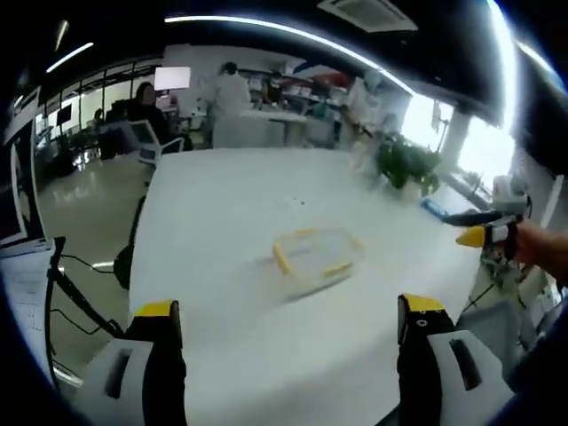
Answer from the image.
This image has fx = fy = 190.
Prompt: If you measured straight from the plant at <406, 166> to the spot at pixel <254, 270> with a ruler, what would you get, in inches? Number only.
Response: 30.2

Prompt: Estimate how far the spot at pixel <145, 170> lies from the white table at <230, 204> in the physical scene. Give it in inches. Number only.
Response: 88.0

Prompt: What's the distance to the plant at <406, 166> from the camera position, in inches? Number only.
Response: 28.1

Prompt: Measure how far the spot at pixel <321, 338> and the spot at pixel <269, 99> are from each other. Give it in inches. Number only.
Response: 171.3

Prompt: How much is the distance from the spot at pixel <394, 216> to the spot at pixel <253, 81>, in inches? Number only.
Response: 176.6

